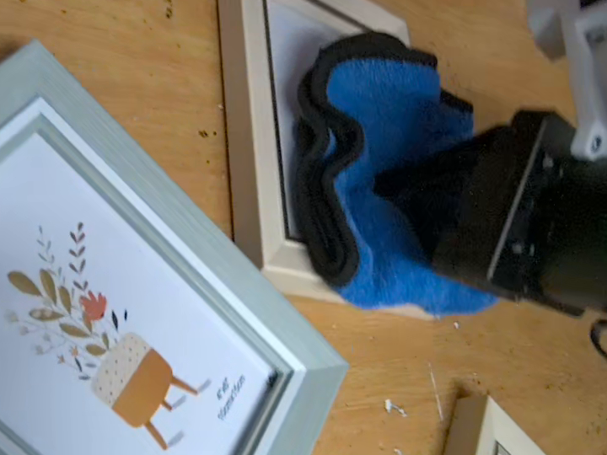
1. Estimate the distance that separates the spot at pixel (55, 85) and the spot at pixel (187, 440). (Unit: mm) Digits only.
150
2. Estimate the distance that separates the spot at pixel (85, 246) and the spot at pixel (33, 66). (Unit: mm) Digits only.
73
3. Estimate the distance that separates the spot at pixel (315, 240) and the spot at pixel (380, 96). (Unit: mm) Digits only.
78
